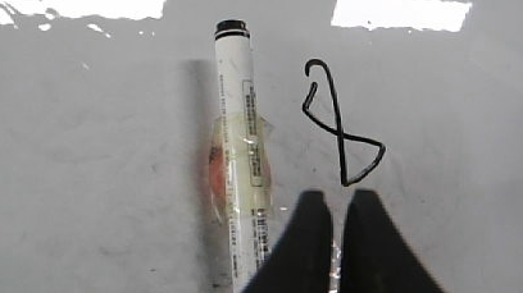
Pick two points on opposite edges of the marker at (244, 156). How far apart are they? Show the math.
True span: about 1.6 cm
Endpoints: (224, 158), (263, 155)
Span in the image = sqrt((263 - 224)^2 + (158 - 155)^2) = 39 px
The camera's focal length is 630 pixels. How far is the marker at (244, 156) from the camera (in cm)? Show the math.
Distance = focal length * true span / span in the image = 630 * 1.6 / 39 = 25.8 cm
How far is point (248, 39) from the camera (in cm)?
27.7
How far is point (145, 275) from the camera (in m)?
0.228
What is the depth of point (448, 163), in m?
0.377
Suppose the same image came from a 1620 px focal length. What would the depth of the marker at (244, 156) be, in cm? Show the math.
Distance = focal length * true span / span in the image = 1620 * 1.6 / 39 = 66.5 cm
